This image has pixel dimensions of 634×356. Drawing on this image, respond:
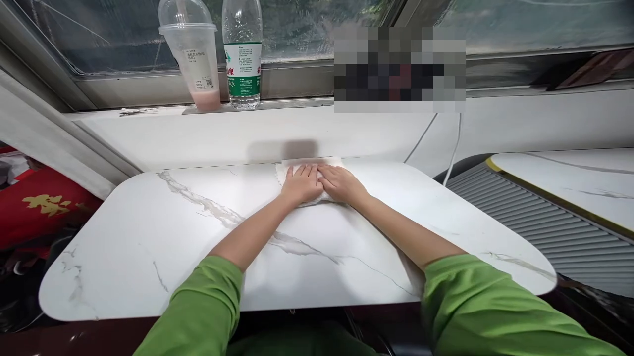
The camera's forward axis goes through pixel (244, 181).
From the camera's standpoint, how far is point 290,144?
43.2 cm

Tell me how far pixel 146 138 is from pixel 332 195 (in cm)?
47.9

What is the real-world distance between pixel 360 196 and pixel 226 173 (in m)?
0.32

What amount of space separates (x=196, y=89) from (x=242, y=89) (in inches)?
3.45

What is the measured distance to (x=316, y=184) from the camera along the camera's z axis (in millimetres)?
348

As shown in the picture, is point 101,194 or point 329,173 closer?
point 329,173

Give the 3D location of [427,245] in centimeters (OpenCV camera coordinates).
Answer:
(25.5, 11.8, 22.1)

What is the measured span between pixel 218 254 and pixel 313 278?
15.5 centimetres

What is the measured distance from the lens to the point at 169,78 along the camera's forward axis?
0.37m

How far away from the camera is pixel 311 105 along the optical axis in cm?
34.4

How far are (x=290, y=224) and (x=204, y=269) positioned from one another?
0.634 feet

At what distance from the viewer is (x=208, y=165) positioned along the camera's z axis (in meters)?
0.51

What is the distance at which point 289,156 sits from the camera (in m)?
0.46

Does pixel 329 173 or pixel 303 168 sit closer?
pixel 329 173

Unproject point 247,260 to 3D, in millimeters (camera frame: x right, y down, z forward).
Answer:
(4, 148, 223)

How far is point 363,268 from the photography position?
0.823ft

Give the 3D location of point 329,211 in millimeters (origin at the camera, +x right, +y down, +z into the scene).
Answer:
(182, 85, 339)

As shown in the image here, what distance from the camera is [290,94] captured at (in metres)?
0.41

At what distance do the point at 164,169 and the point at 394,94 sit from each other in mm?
605

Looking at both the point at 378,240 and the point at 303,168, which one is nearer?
the point at 378,240

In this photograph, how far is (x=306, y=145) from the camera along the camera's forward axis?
436mm
